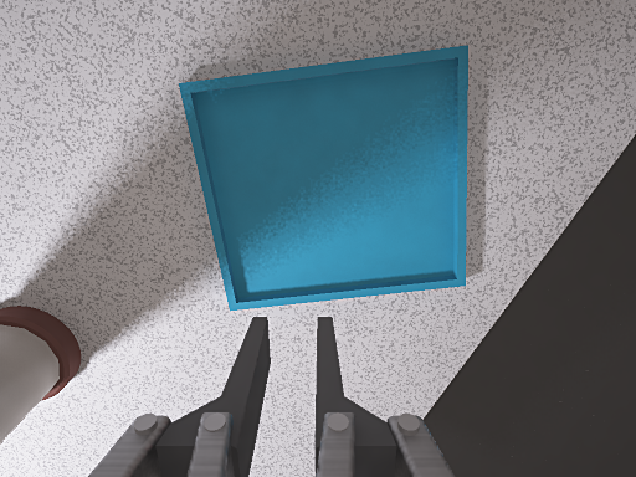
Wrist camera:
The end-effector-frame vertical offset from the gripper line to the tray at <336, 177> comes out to 18 mm up.
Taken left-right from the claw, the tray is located 21 mm right.
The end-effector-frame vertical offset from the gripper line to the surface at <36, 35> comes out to 115 mm up.
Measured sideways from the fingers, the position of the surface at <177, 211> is 106 mm left.
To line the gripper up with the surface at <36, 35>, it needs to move 188 mm left.
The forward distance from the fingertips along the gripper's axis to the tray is 180 mm.
